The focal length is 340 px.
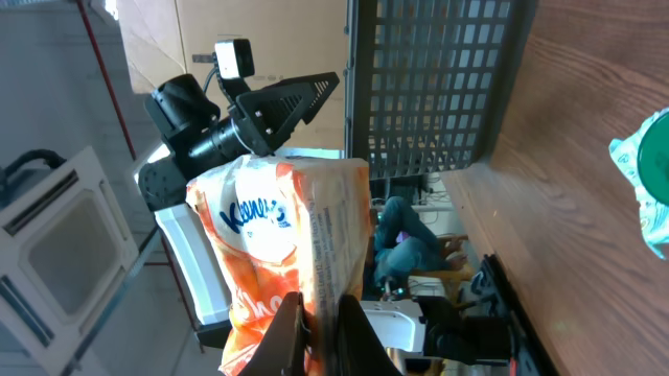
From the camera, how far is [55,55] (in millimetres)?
2779

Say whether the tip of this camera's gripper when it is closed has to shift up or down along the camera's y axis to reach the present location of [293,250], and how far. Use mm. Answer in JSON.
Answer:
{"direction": "up", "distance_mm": 18}

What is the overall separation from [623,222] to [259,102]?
396 millimetres

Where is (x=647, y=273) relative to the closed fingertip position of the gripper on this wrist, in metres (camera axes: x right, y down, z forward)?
(0.292, 0.045, 0.216)

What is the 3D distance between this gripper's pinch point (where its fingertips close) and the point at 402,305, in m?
0.473

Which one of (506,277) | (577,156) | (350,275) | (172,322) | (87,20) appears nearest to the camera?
(350,275)

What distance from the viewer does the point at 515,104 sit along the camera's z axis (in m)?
0.538

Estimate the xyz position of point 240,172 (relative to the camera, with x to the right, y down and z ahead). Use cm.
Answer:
(-2.5, -0.4, 9.3)

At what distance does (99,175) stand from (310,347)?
271.6 centimetres

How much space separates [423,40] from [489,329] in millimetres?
470

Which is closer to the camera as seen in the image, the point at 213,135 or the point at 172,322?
the point at 213,135

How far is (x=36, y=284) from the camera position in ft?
5.974

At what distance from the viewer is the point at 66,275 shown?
2.012 meters

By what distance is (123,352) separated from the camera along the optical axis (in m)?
3.436

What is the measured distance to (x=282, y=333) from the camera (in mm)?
70

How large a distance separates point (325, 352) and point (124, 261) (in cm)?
294.4

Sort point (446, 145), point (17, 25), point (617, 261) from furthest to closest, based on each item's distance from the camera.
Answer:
point (17, 25)
point (446, 145)
point (617, 261)

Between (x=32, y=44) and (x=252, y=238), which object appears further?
(x=32, y=44)

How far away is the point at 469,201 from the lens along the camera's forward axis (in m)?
0.699

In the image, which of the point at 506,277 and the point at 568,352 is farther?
the point at 506,277

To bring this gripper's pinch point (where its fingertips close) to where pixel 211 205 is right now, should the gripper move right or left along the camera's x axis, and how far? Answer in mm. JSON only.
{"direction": "left", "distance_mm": 34}

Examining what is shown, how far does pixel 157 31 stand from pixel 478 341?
1069mm

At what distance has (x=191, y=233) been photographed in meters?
0.467

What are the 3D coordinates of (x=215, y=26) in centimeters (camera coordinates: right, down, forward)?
(-31.8, -44.1, 92.9)

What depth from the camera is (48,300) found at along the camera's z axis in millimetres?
1891

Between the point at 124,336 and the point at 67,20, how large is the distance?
3.025m

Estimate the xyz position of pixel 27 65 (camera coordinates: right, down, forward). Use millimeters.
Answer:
(-2315, -926, 2563)
